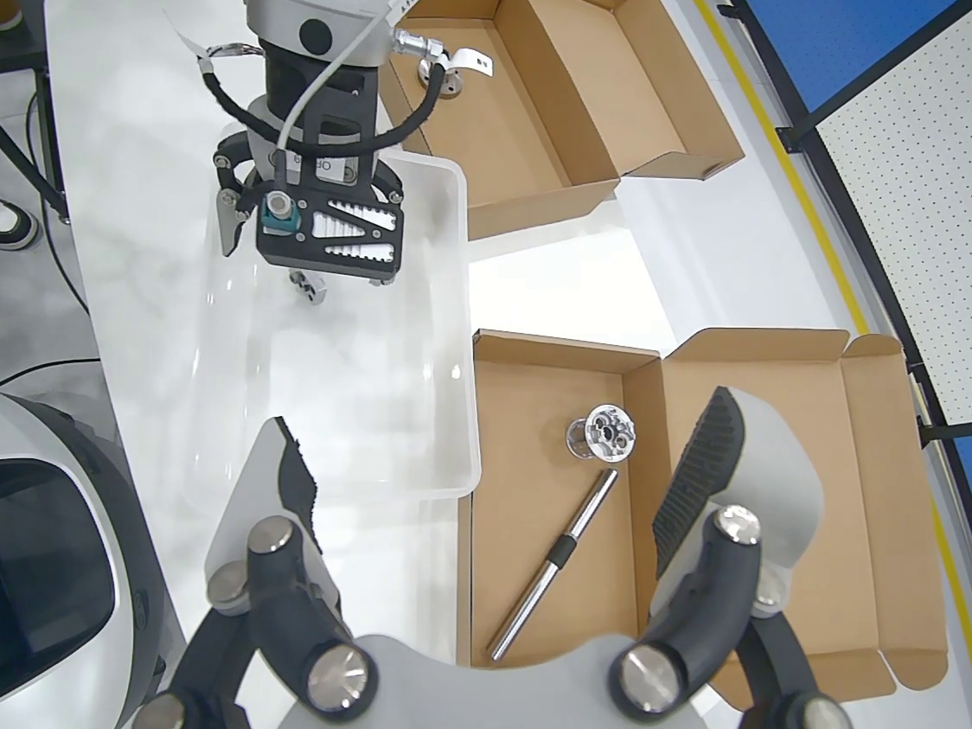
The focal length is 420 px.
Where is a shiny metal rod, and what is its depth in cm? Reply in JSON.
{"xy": [608, 478], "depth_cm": 45.1}
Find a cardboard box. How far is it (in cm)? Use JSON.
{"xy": [597, 91], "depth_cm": 53.5}
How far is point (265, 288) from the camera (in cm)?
38.3
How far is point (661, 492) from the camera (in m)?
0.415
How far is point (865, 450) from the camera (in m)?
0.426
